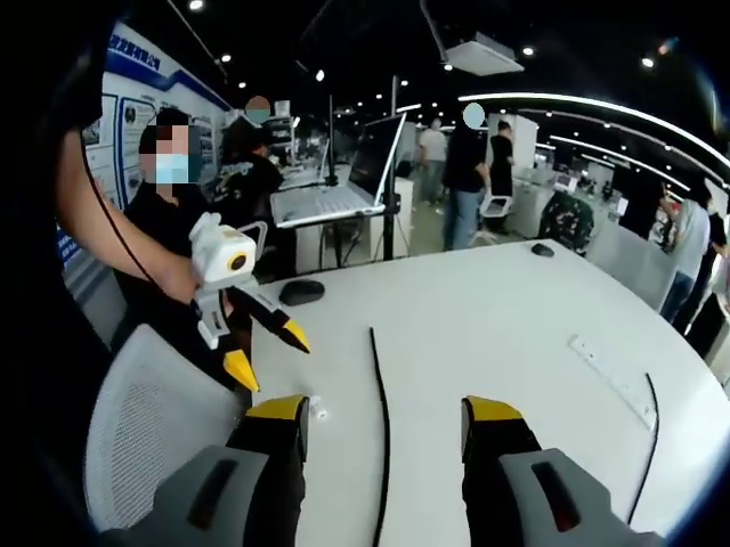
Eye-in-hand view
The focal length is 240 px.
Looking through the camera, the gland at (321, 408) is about 0.290 m away.
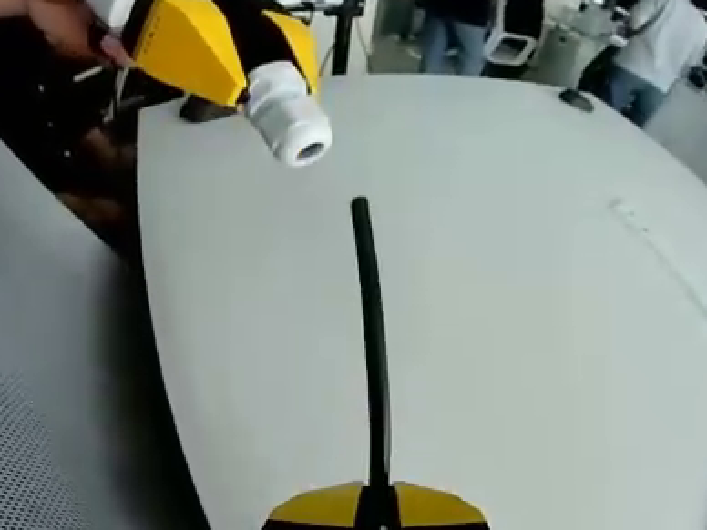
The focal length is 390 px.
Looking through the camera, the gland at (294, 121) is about 0.099 m away.
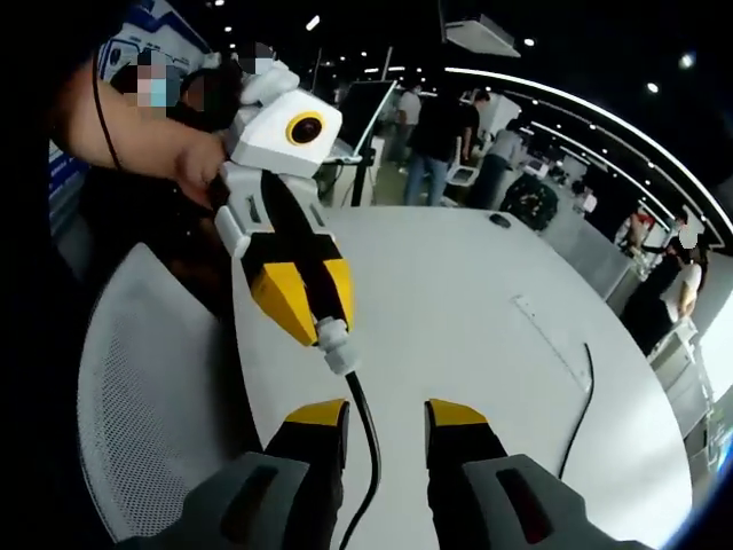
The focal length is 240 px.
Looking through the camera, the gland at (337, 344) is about 0.124 m away.
